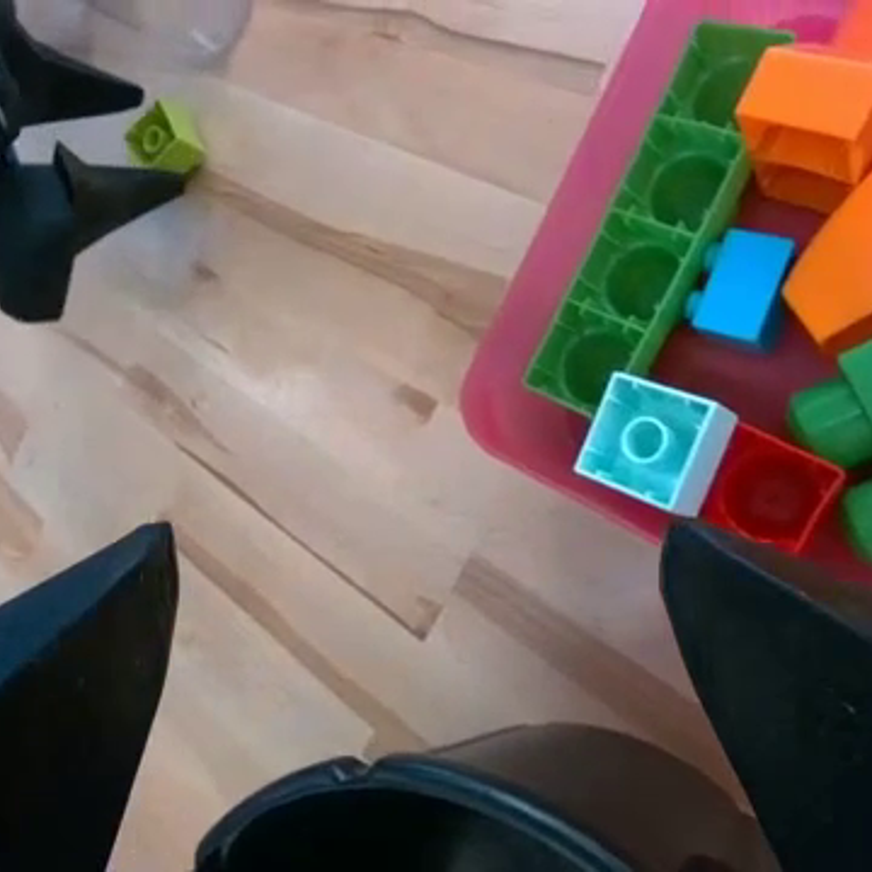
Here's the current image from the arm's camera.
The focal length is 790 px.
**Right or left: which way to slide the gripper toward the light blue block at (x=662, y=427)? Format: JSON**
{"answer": "right"}

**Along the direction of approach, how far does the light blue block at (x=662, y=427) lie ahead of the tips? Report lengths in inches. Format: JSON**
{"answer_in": 4.3}

